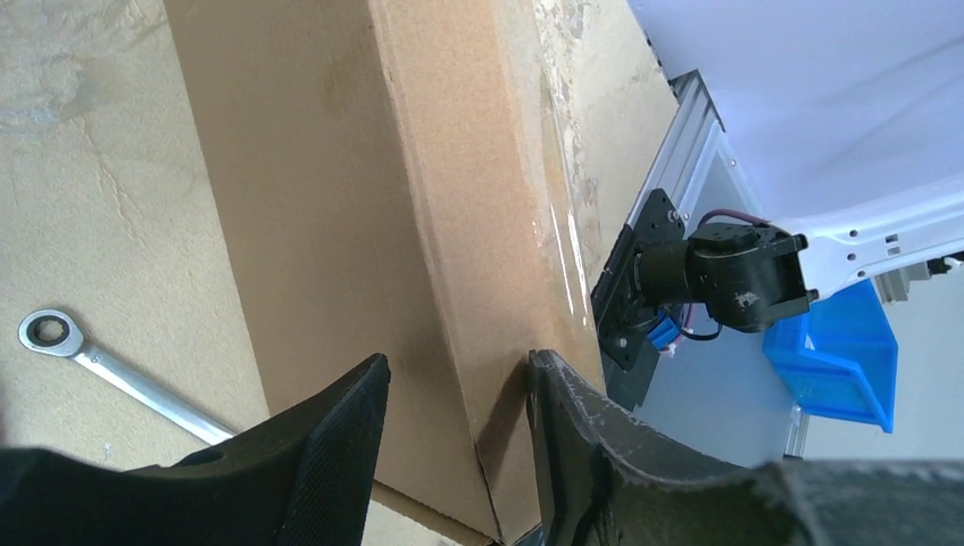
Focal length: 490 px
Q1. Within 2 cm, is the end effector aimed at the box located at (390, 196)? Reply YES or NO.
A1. NO

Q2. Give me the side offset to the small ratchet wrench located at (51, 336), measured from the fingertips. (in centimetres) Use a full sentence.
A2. The sideways correction needed to align the end effector with the small ratchet wrench is 18.4 cm left.

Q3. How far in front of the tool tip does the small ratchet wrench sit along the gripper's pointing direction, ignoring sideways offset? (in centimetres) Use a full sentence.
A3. The forward offset of the small ratchet wrench from the gripper's fingertips along the gripper's pointing direction is 4.2 cm.

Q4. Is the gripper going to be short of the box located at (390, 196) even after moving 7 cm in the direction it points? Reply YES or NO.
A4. NO

